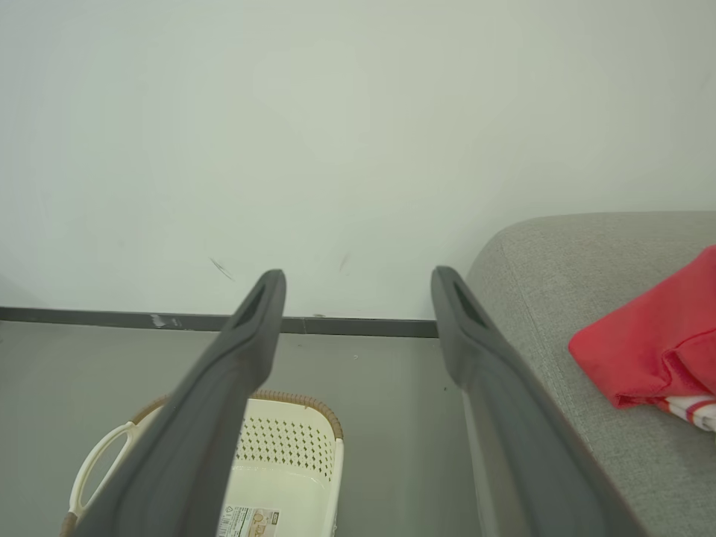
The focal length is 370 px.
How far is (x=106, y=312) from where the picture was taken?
2.860ft

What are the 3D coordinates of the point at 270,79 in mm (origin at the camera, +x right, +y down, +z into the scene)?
(-124, -269, 518)

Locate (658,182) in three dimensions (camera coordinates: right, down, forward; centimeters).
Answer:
(42.1, -12.1, 53.2)

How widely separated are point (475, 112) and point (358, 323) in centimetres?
45.1

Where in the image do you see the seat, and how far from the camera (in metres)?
[577, 253], 0.377 metres

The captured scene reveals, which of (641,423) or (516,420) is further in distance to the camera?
(641,423)

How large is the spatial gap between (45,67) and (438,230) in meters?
0.68

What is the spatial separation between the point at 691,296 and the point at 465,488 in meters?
0.43

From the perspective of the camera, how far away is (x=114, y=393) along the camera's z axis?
71.6cm

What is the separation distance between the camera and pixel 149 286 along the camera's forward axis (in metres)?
0.80

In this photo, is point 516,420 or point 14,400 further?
point 14,400

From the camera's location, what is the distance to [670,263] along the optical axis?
33.5 cm

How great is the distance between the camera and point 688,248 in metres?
0.35

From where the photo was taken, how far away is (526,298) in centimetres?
35.9

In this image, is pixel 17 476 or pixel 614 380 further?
pixel 17 476

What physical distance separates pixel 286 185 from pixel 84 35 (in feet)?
1.20

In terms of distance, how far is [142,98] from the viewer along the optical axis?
0.56 meters

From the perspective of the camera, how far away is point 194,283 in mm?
778
